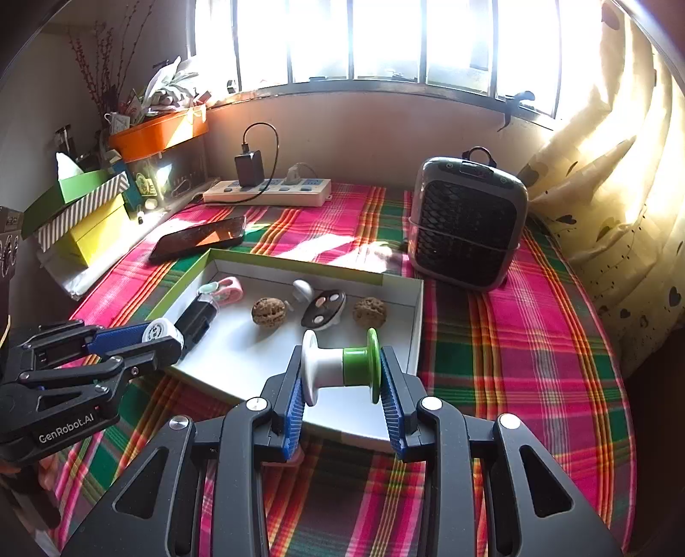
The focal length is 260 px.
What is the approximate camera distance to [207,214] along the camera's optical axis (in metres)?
0.440

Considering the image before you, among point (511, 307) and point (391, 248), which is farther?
point (391, 248)

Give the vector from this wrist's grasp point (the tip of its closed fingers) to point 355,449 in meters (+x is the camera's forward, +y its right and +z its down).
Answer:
(0.030, 0.009, 0.077)

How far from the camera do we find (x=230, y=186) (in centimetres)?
47.4

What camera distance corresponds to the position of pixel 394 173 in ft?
1.621

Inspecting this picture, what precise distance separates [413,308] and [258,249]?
21.3cm

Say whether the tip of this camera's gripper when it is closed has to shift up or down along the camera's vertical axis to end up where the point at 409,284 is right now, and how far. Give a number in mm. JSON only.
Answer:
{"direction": "up", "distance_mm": 39}

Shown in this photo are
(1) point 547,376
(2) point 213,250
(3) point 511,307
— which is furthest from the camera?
(2) point 213,250

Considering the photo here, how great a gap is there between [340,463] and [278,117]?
0.613 metres

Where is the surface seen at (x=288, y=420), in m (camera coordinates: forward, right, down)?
(0.073, -0.016, 0.041)

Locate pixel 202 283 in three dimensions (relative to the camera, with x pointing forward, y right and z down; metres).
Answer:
(0.277, -0.160, -0.005)

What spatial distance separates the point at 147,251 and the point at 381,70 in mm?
554

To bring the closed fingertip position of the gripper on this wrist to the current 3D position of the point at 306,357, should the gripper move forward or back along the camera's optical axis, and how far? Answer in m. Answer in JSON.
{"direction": "back", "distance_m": 0.030}

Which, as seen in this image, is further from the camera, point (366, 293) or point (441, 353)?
point (366, 293)

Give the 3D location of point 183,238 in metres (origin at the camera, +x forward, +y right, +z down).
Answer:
(0.358, -0.246, -0.078)

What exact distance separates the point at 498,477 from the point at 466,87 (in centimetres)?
55.7

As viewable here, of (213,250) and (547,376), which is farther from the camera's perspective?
(213,250)

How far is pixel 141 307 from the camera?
0.264 meters

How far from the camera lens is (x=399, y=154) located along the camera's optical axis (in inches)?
18.41

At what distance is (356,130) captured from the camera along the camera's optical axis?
18.22 inches

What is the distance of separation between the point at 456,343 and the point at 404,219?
236 millimetres

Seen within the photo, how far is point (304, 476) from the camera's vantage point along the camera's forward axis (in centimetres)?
14.5

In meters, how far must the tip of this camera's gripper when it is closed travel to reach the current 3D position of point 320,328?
0.092

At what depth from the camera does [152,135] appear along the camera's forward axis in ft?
1.235

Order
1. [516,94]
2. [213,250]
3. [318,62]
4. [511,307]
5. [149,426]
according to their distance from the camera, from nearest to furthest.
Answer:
1. [149,426]
2. [511,307]
3. [213,250]
4. [516,94]
5. [318,62]

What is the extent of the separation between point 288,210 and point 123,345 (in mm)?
340

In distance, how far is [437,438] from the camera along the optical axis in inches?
2.46
